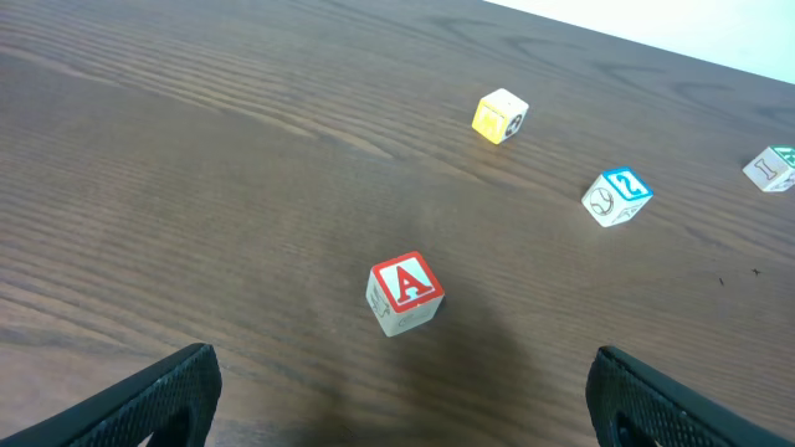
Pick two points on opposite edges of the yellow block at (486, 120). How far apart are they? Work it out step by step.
Actual size ≈ 2.9 cm
Opposite edges: (476, 112), (503, 132)
Size in pixels = √((503 − 476)² + (132 − 112)²) = 34 px
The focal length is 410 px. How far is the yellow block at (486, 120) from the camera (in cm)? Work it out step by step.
Depth = focal length × actual size / size in pixels = 410 × 2.9 / 34 = 35.0 cm
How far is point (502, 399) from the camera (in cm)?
21.1
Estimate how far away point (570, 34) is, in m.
0.515
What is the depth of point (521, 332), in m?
0.237
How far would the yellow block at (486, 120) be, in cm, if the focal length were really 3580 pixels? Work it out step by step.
Depth = focal length × actual size / size in pixels = 3580 × 2.9 / 34 = 305.4 cm
